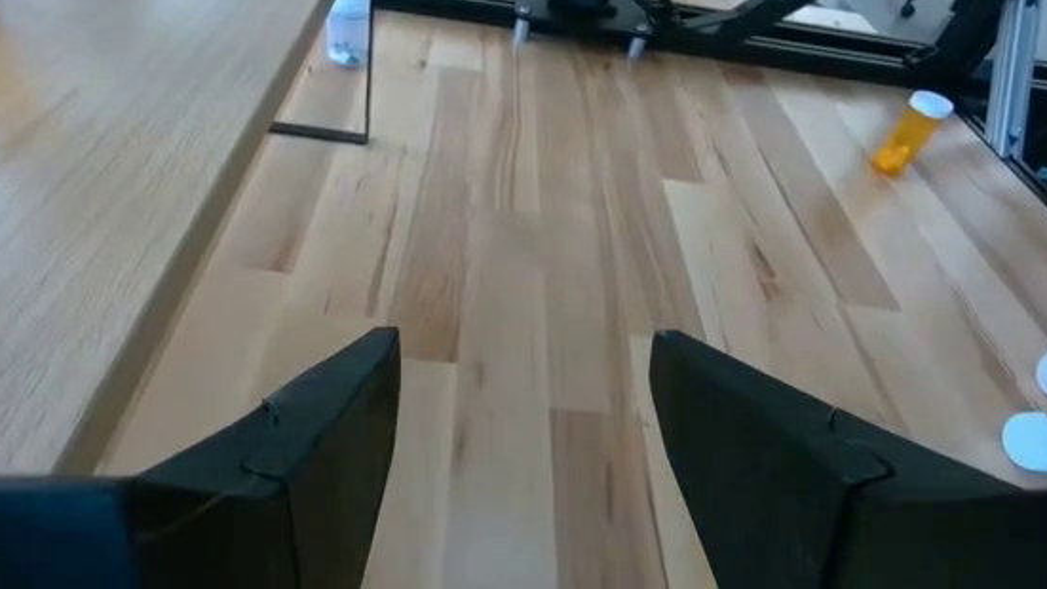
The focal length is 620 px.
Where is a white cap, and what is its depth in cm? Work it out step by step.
Position in the image: (1032, 436)
Edge pixels: (1035, 413), (1035, 470)
Span in the image = 470 − 413 = 57 px
Actual span ≈ 2.7 cm
Distance = focal length × actual span ÷ span in the image = 620 × 2.7 ÷ 57 = 29.4 cm
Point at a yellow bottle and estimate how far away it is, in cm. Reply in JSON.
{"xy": [930, 107], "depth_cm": 43.5}
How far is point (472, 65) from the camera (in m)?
0.504
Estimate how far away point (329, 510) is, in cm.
6.8
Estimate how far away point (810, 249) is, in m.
0.393
